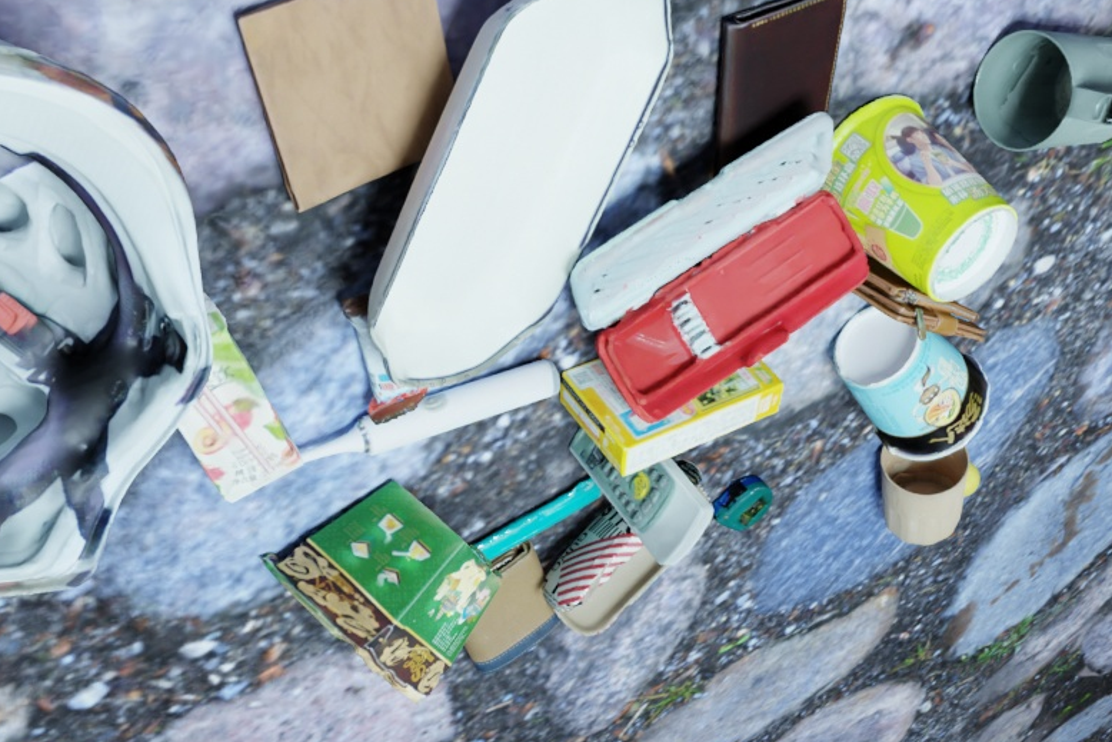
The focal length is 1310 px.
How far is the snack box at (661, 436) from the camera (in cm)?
94.4
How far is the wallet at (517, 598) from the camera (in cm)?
106.7
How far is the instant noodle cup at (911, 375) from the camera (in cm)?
111.3
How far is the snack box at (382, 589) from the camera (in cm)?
90.8
